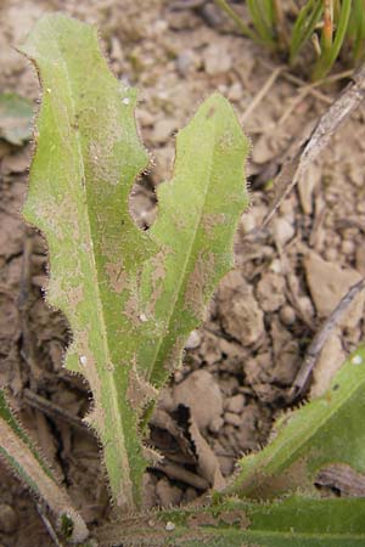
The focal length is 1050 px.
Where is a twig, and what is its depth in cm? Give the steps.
Position in the image: (54, 410)
Opposite edges: (23, 393), (91, 432)
Apparent size = √((91 − 23)² + (432 − 393)²) = 78 px
True size ≈ 1.4 cm
Distance = focal length × true size / apparent size = 1050 × 1.4 / 78 = 18.8 cm
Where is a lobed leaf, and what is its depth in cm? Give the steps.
Position in the image: (107, 244)
Opposite edges: (89, 26), (140, 500)
Apparent size = √((140 − 89)² + (500 − 26)²) = 477 px
True size ≈ 7.7 cm
Distance = focal length × true size / apparent size = 1050 × 7.7 / 477 = 16.9 cm
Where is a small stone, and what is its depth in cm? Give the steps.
Position in the image: (240, 309)
Opposite edges: (229, 274), (250, 344)
Apparent size = √((250 − 229)² + (344 − 274)²) = 73 px
True size ≈ 1.4 cm
Distance = focal length × true size / apparent size = 1050 × 1.4 / 73 = 20.1 cm
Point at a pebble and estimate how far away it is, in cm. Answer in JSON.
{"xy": [270, 292], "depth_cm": 19.9}
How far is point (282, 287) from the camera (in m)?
0.200
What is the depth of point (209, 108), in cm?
17.6
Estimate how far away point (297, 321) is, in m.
0.197
